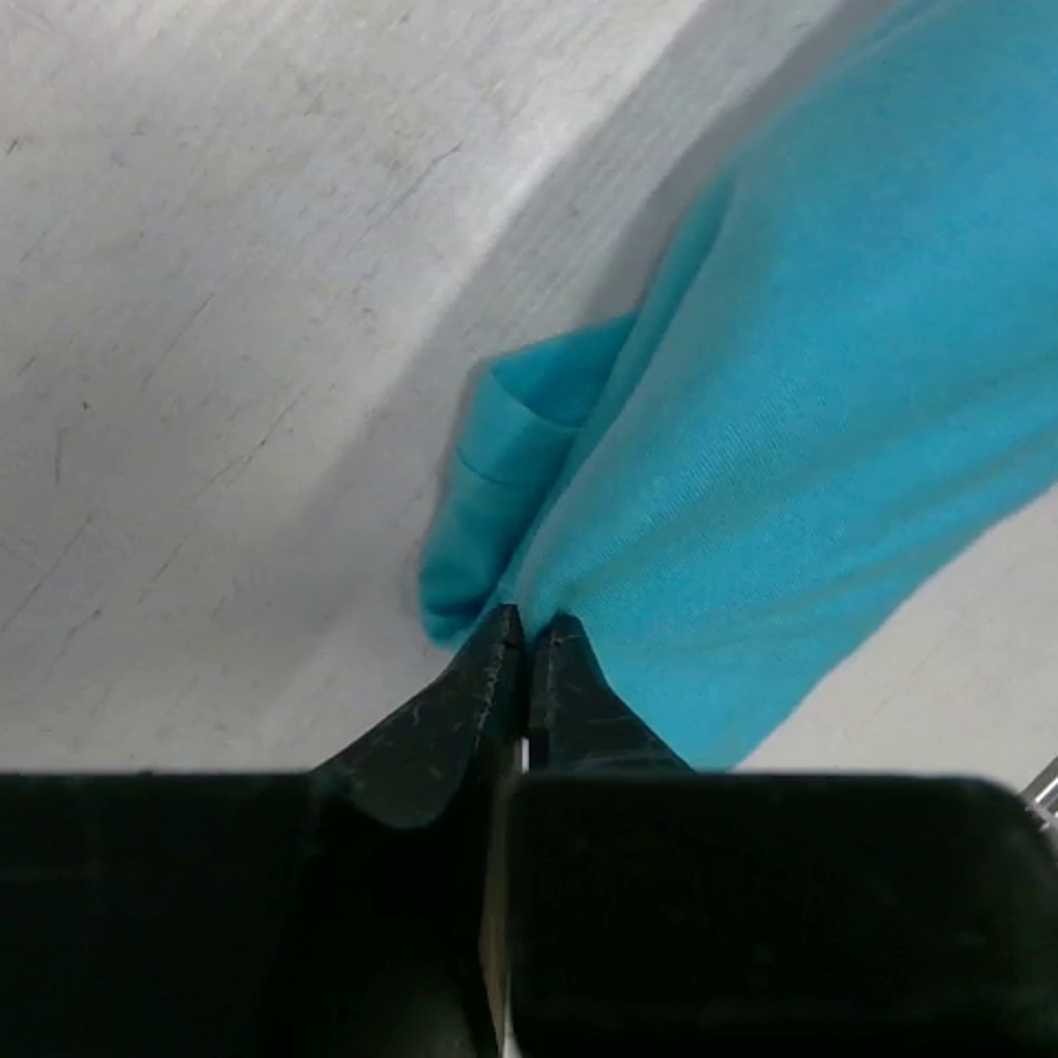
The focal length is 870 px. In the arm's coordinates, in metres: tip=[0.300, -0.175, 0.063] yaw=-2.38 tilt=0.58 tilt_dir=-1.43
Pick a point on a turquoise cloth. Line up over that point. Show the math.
Turquoise cloth: pixel (959, 263)
Spot straight below the gripper: (483, 553)
Offset right in the image ≈ 0.062 m
Offset up in the image ≈ 0.061 m
Image right, in the arm's axes = (cos(yaw), sin(yaw)) = (cos(-2.38), sin(-2.38)) = (-0.724, -0.690)
Image up, in the arm's axes = (-sin(yaw), cos(yaw)) = (0.690, -0.724)
Move = offset right × image right + offset up × image up = 0.062 × (-0.724, -0.690) + 0.061 × (0.690, -0.724) = (-0.003, -0.087) m
New position = tip + move = (0.300, -0.175) + (-0.003, -0.087) = (0.297, -0.262) m
Distance to move = √((-0.003)² + (-0.087)²) = 0.087 m
Lined up before the move (within 0.02 m)? 0.087 ≥ 0.02, so no
